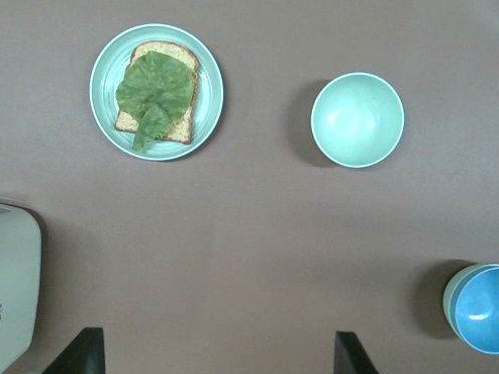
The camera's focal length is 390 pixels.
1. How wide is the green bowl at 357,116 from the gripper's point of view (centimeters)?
13.3 cm
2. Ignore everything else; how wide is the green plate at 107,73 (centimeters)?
19.8 cm
